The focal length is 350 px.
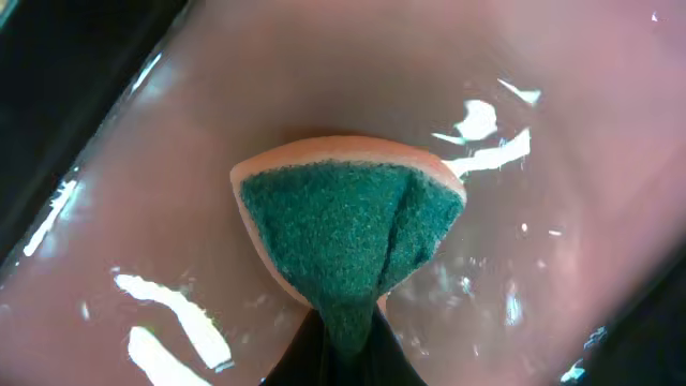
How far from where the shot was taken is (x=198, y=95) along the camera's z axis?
10.3 cm

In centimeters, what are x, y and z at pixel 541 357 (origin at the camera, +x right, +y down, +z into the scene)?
(7.2, 6.0, 12.7)

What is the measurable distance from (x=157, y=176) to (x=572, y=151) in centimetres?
13.4

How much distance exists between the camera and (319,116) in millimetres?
107

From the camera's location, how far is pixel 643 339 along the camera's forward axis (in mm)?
116

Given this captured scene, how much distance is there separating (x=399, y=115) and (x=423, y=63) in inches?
0.67

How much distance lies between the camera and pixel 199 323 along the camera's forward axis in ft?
0.378

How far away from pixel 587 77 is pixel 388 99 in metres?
0.065

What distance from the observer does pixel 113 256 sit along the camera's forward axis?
10.9 centimetres

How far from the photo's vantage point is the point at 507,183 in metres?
0.115

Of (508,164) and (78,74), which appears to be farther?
(508,164)

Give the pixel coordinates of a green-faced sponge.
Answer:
(343, 232)

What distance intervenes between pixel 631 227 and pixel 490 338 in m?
0.063

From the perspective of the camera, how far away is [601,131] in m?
0.114

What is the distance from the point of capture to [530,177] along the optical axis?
11.5 centimetres

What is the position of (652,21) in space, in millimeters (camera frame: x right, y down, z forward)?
(96, -54, 108)

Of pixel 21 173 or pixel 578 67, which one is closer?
pixel 21 173

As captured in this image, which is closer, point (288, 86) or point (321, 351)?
point (321, 351)
